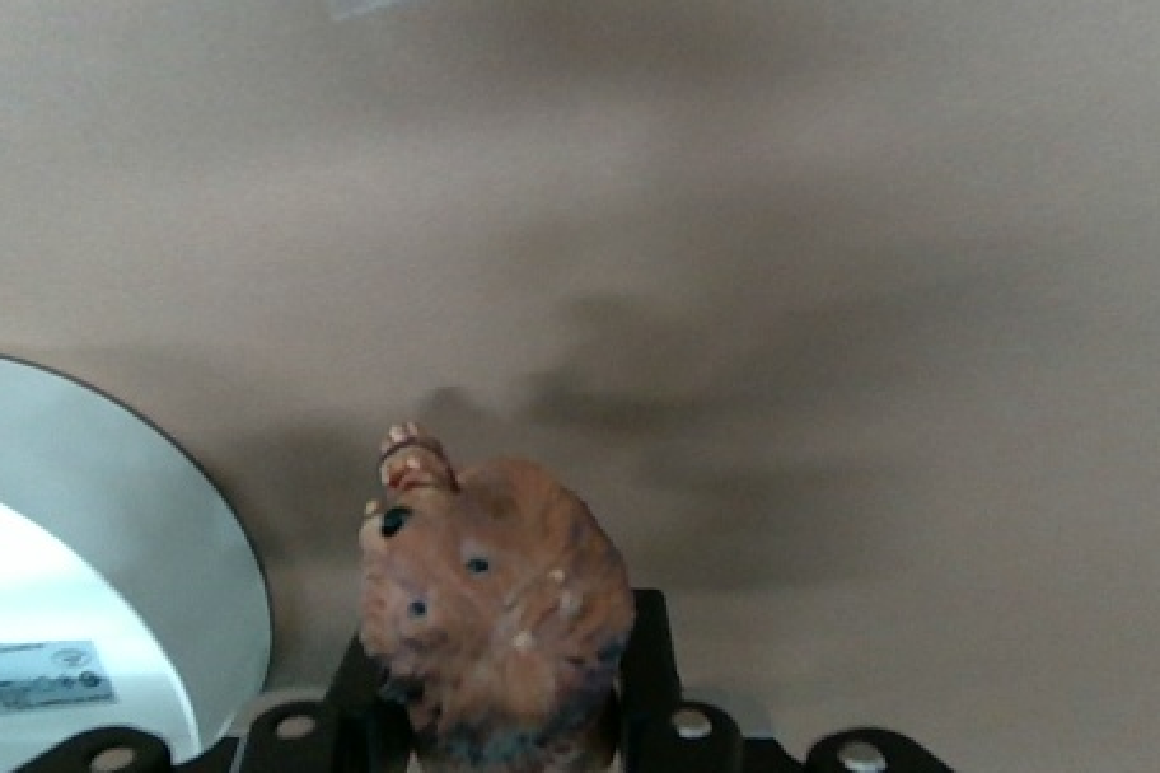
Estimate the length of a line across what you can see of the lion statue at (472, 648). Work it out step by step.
Real size: about 3.4 cm
Opposite edges: (365, 648), (627, 648)
Size in pixels = 627 - 365 = 262 px
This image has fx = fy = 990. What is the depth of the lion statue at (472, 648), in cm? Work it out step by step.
Depth = focal length * real size / size in pixels = 990 * 3.4 / 262 = 12.8 cm
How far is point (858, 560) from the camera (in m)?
0.196
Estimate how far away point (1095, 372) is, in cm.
17.9
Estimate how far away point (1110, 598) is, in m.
0.197
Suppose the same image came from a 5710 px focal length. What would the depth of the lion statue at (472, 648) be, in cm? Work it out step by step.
Depth = focal length * real size / size in pixels = 5710 * 3.4 / 262 = 74.1 cm
